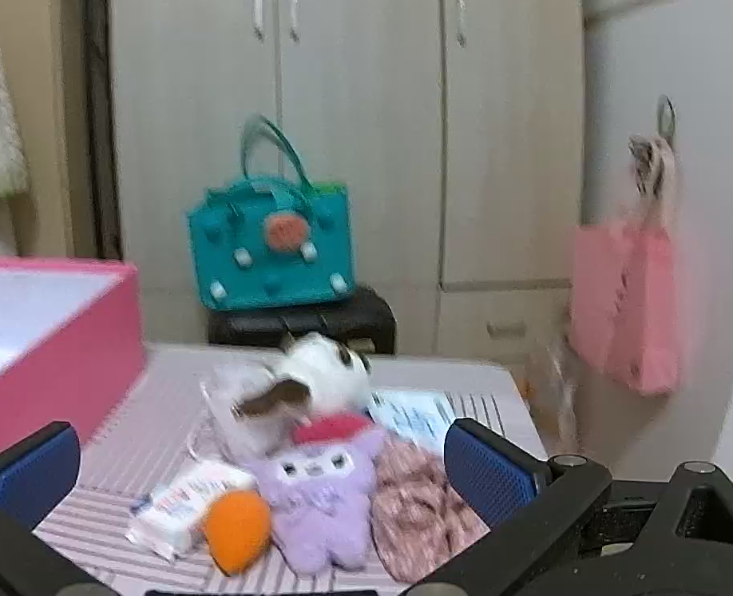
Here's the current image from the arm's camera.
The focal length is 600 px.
Is pixel (x=524, y=181) farther from the camera than pixel (x=635, y=91), or is it the other way around? pixel (x=524, y=181)
Does pixel (x=30, y=586) lie farther from the camera than pixel (x=648, y=237)? nope
what depth is pixel (x=647, y=413) at approximately 1008 millimetres
What distance separates pixel (x=73, y=415) from the camera? approximately 388 millimetres
How far away does pixel (x=322, y=161) sit from the point where this was shot? approximately 1196 millimetres
Calculate the distance from pixel (x=647, y=413) to pixel (x=30, y=586). approximately 1122 millimetres
